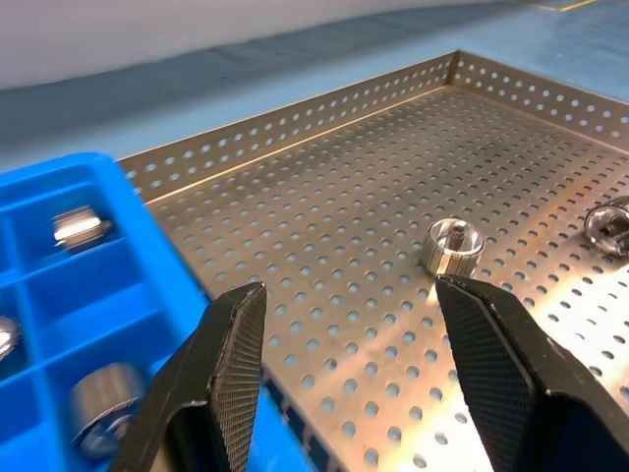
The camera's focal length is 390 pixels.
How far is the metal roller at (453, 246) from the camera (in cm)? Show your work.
Physical size ≈ 3.6 cm
Edge pixels: (424, 246), (483, 248)
Apparent size = √((483 − 424)² + (248 − 246)²) = 59 px
Distance = focal length × physical size ÷ apparent size = 390 × 3.6 ÷ 59 = 23.8 cm
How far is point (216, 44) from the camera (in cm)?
51.9
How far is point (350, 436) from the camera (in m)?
0.176
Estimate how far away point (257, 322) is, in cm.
9.7
